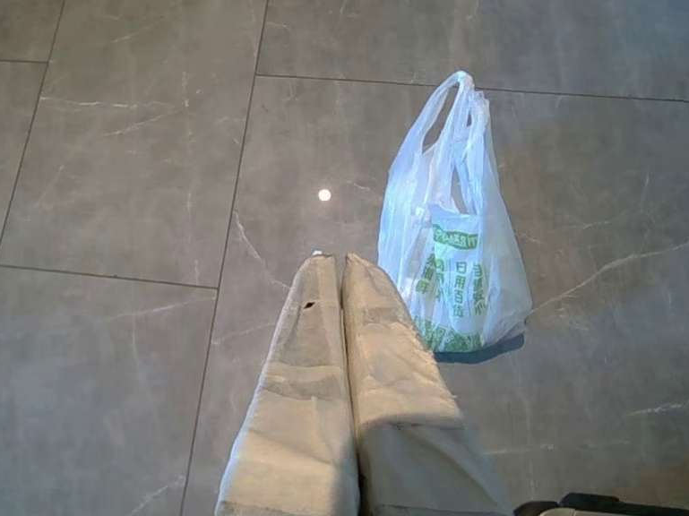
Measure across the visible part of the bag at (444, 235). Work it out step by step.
Real size ≈ 33.6 cm
Edge pixels: (418, 116), (470, 351)
Apparent size = √((470 - 418)² + (351 - 116)²) = 241 px
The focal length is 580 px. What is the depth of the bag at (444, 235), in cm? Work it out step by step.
Distance = focal length × real size / apparent size = 580 × 33.6 / 241 = 80.9 cm
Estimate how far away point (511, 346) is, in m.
0.894
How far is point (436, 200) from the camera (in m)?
0.737
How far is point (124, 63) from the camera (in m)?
1.082
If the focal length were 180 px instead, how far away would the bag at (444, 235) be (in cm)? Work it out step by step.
Distance = focal length × real size / apparent size = 180 × 33.6 / 241 = 25.1 cm
